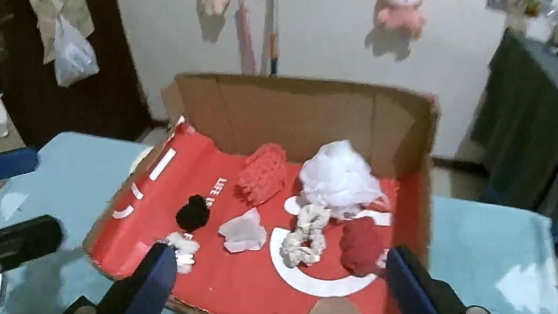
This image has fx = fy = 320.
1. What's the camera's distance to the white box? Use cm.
can't see any white box
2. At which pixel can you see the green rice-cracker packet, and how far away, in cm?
green rice-cracker packet not found
3. Point to a black scrunchie, then give the depth in cm.
(193, 215), 37.2 centimetres
4. Range to the crumpled white tissue at (243, 231)? Use cm.
35.5 centimetres
5. Give the pixel coordinates of a cream scrunchie.
(308, 237)
